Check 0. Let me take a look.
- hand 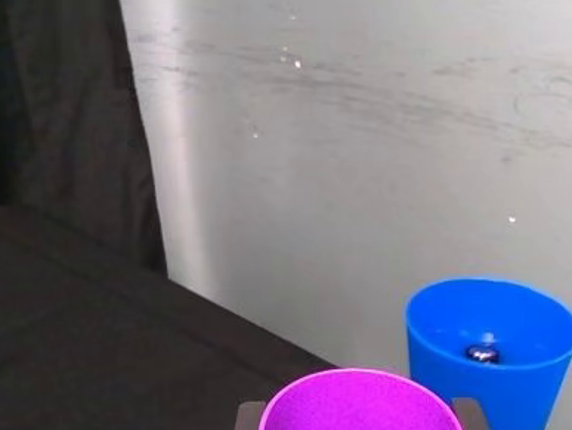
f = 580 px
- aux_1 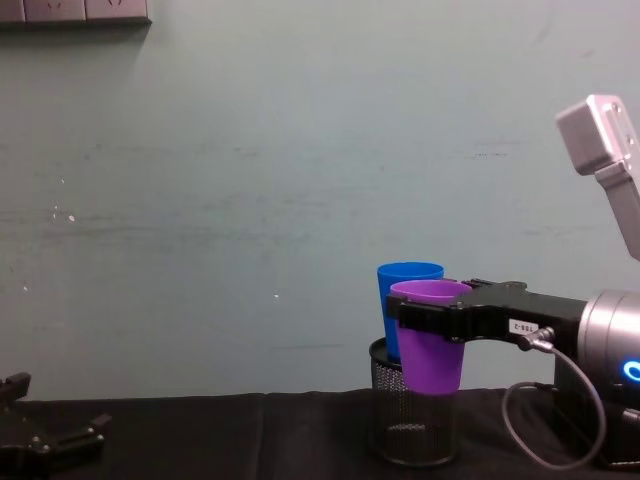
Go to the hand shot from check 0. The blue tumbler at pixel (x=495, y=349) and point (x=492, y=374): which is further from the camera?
The blue tumbler at pixel (x=495, y=349)
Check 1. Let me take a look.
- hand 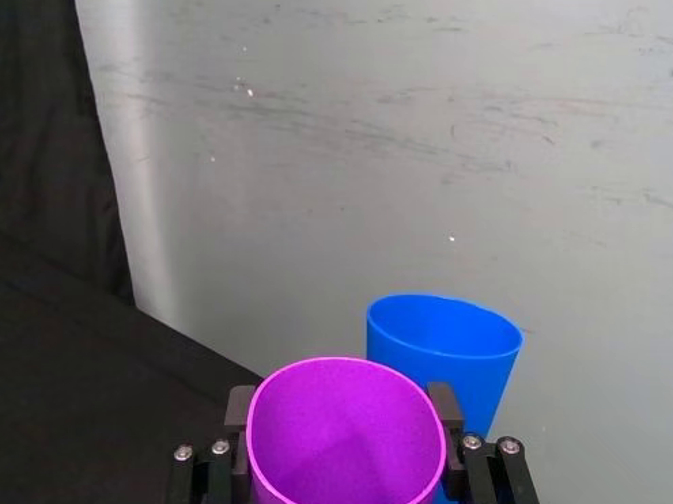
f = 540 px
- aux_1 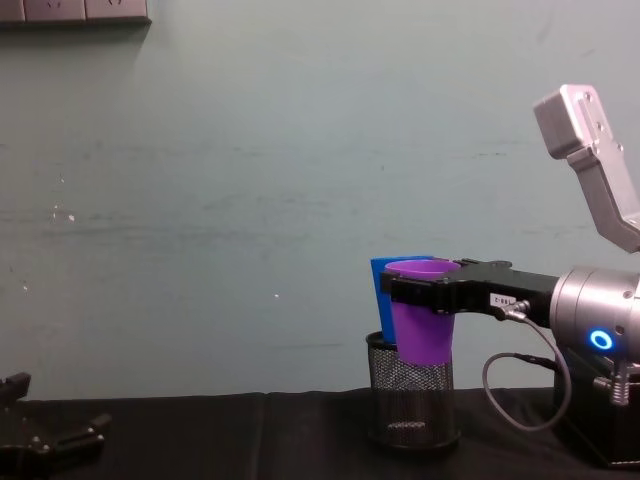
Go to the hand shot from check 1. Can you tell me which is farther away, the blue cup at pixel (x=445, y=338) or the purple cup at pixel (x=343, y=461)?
The blue cup
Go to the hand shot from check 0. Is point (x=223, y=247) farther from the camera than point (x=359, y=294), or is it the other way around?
Point (x=223, y=247)
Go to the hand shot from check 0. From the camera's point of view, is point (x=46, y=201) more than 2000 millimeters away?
No
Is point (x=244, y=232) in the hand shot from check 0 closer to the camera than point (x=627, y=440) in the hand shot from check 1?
No
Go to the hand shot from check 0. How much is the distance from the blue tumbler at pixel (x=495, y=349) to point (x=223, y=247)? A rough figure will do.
~818 millimeters
